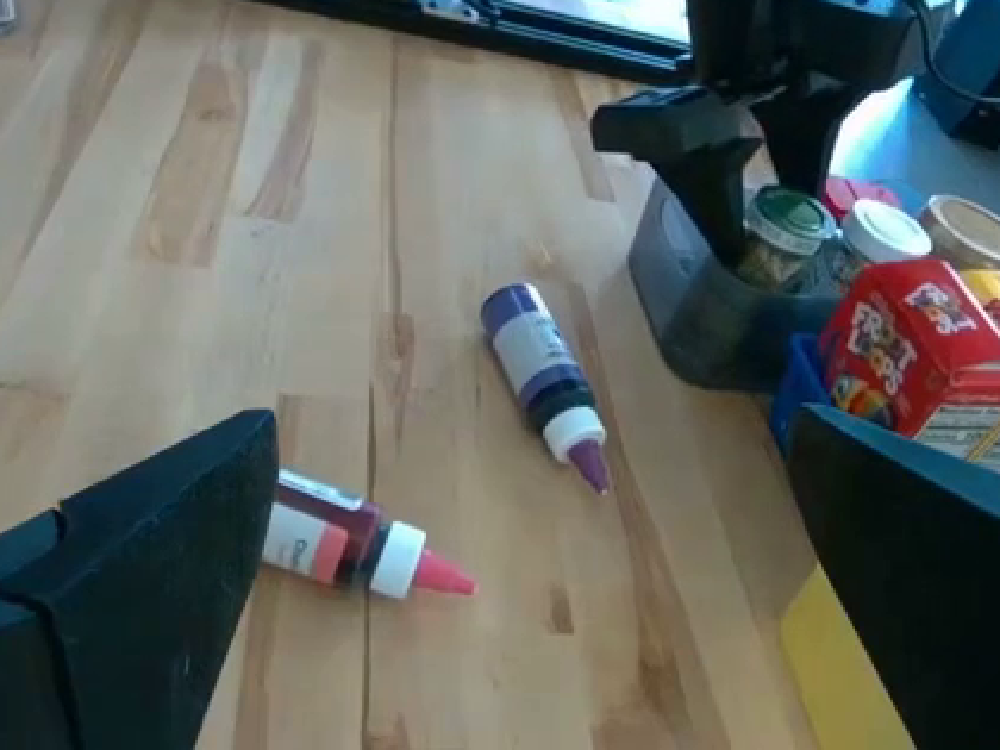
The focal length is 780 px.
If the green-capped spice jar gets towed away from the middle of the image, which side goes first, right or left?
right
Numbering them 1 and 2 from the right in this photo, which gets number 1, the green-capped spice jar or the purple-capped bottle @ (x=544, y=372)?
the green-capped spice jar
If a pointer moved straight across the picture from left to right, would it pass the purple cap @ (x=586, y=455) before the lid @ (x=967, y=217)?
yes
If you stuck a marker halfway between the purple-capped bottle @ (x=544, y=372) and the lid, which side of the marker would the lid be on, right or left?
right
